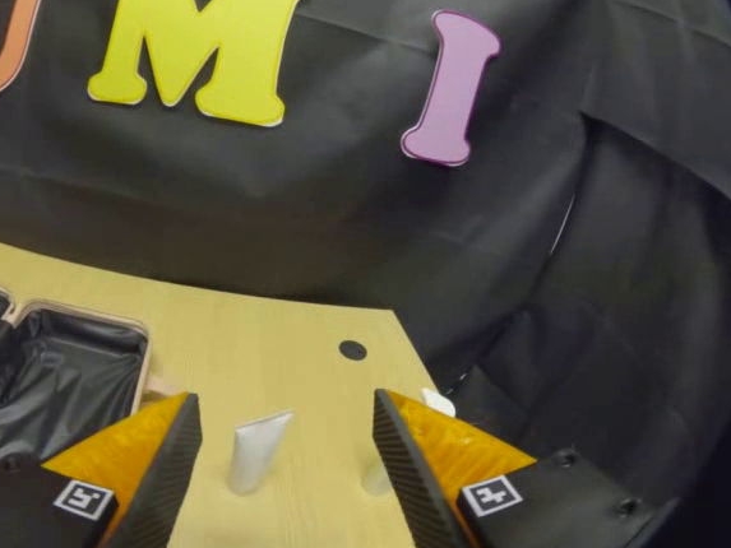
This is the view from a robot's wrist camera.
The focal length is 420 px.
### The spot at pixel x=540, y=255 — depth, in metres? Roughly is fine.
Close to 1.04 m.

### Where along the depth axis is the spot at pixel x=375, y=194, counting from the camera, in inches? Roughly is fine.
I'd say 31 in.

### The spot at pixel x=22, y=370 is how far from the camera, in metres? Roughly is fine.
0.39 m from the camera.

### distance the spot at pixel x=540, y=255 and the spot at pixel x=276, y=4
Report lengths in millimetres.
About 890 mm, straight-line.

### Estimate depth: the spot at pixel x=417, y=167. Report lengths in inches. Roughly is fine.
It's roughly 31 in from the lens.

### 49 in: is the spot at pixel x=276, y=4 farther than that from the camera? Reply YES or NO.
NO

